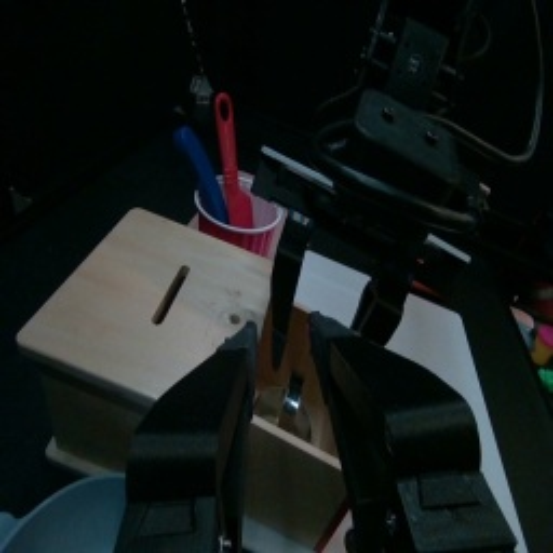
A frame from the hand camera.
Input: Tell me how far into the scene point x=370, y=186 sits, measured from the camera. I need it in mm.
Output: 156
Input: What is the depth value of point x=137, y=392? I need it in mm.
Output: 210
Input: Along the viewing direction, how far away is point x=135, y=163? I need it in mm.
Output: 620
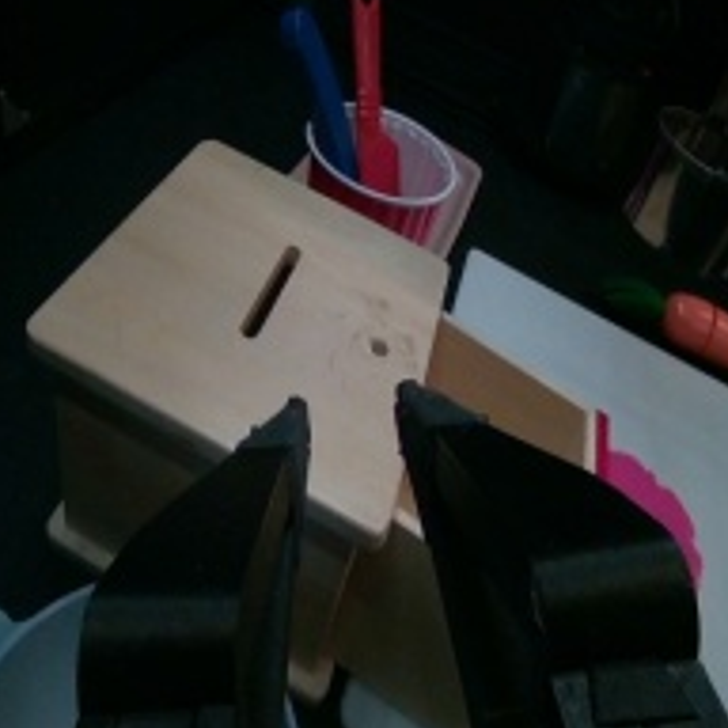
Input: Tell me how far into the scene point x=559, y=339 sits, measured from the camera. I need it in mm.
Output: 518
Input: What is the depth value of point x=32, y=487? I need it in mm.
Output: 301
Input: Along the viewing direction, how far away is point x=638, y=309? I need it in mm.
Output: 569
